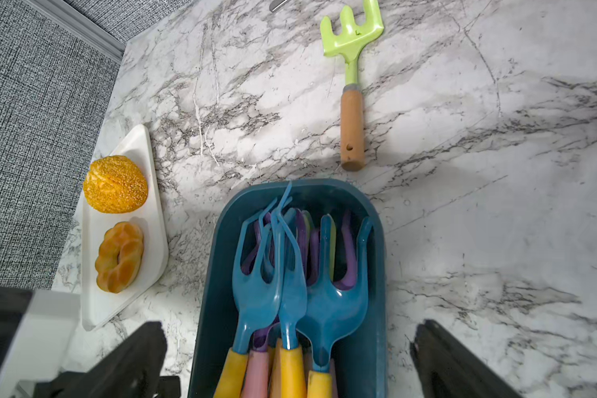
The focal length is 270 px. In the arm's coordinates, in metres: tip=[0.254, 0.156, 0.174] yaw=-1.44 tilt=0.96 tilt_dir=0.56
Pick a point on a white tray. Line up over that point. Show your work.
White tray: pixel (154, 205)
Going straight down, the gripper lands at: (389, 318)
Error right in the image ≈ -0.364 m
Error up in the image ≈ 0.153 m
Image right, in the arm's axes = (cos(yaw), sin(yaw)) = (cos(-1.44), sin(-1.44)) = (0.130, -0.991)
Image up, in the arm's axes = (-sin(yaw), cos(yaw)) = (0.991, 0.130)
Move = error right · image right + error up · image up = -0.364 · (0.130, -0.991) + 0.153 · (0.991, 0.130) = (0.104, 0.381) m
Target = tip + move = (0.254, 0.156) + (0.104, 0.381) = (0.358, 0.537) m
Distance to move = √(0.104² + 0.381²) = 0.395 m
Lined up before moving (within 0.02 m)? 0.395 ≥ 0.02, so no
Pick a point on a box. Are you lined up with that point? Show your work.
Box: pixel (214, 286)
Going straight down, the gripper lands at: (389, 318)
Error right in the image ≈ -0.149 m
Error up in the image ≈ 0.025 m
Image right, in the arm's axes = (cos(yaw), sin(yaw)) = (cos(-1.44), sin(-1.44)) = (0.130, -0.991)
Image up, in the arm's axes = (-sin(yaw), cos(yaw)) = (0.991, 0.130)
Move = error right · image right + error up · image up = -0.149 · (0.130, -0.991) + 0.025 · (0.991, 0.130) = (0.005, 0.151) m
Target = tip + move = (0.254, 0.156) + (0.005, 0.151) = (0.259, 0.307) m
Distance to move = √(0.005² + 0.151²) = 0.151 m
Lined up (within 0.02 m)? 0.151 ≥ 0.02, so no
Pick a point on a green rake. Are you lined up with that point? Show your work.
Green rake: pixel (353, 80)
Going straight down, the gripper lands at: (389, 318)
Error right in the image ≈ -0.005 m
Error up in the image ≈ 0.225 m
Image right, in the arm's axes = (cos(yaw), sin(yaw)) = (cos(-1.44), sin(-1.44)) = (0.130, -0.991)
Image up, in the arm's axes = (-sin(yaw), cos(yaw)) = (0.991, 0.130)
Move = error right · image right + error up · image up = -0.005 · (0.130, -0.991) + 0.225 · (0.991, 0.130) = (0.222, 0.034) m
Target = tip + move = (0.254, 0.156) + (0.222, 0.034) = (0.476, 0.190) m
Distance to move = √(0.222² + 0.034²) = 0.225 m
Lined up (within 0.02 m)? 0.225 ≥ 0.02, so no
